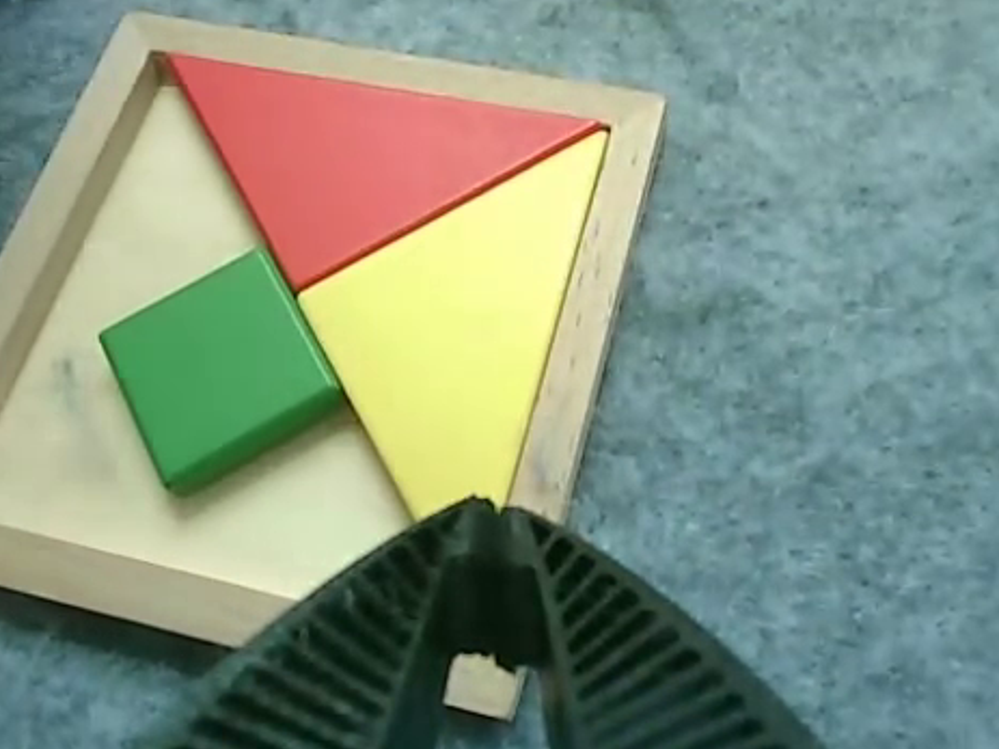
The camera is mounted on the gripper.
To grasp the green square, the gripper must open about 1.3 inches.
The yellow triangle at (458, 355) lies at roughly 6.8 inches from the camera.
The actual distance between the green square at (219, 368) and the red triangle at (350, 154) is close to 2.0 inches.
